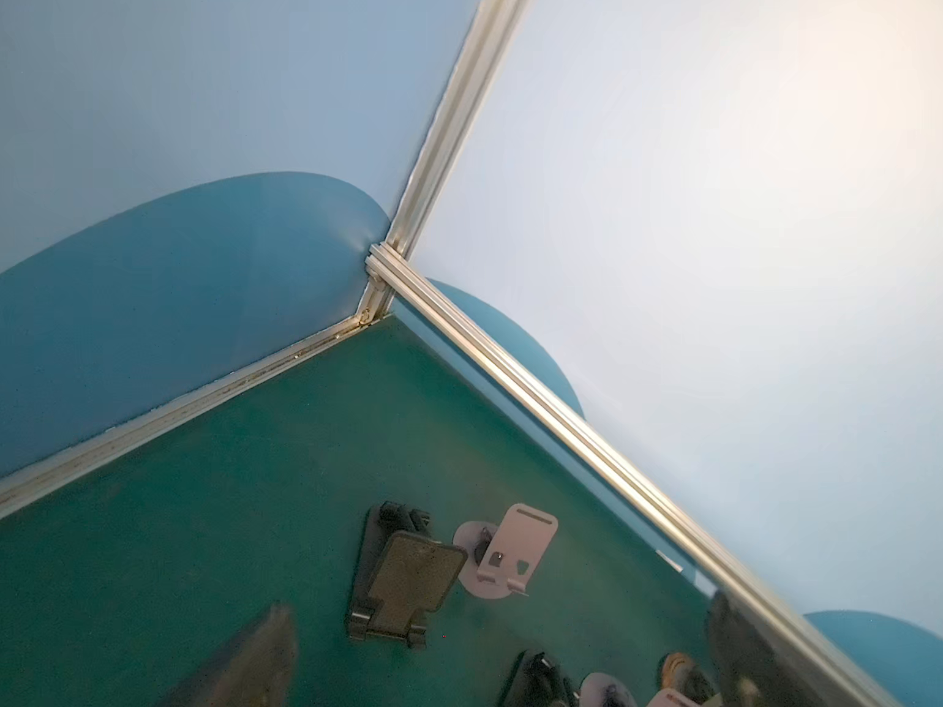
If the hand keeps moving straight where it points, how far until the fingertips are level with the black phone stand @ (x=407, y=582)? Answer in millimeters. approximately 173 millimeters
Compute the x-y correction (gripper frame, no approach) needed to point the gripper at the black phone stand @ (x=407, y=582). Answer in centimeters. left 7.0 centimeters, down 20.5 centimeters
